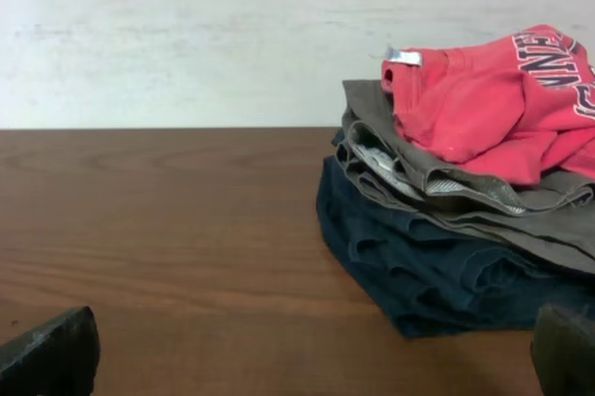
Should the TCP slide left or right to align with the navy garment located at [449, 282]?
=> Right, I think.
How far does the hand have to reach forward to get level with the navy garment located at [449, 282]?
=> Close to 17.4 centimeters.
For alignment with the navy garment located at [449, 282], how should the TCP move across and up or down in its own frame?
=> Go 9.3 centimeters to the right and 11.7 centimeters down.
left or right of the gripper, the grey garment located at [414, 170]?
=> From what I can see, right.
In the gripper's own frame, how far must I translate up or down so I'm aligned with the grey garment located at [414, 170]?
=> The up/down move of the end effector in its own frame that lines it up with the grey garment located at [414, 170] is 5.1 centimeters down.
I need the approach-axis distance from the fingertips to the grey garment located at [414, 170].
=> 21.3 centimeters in the pointing direction.
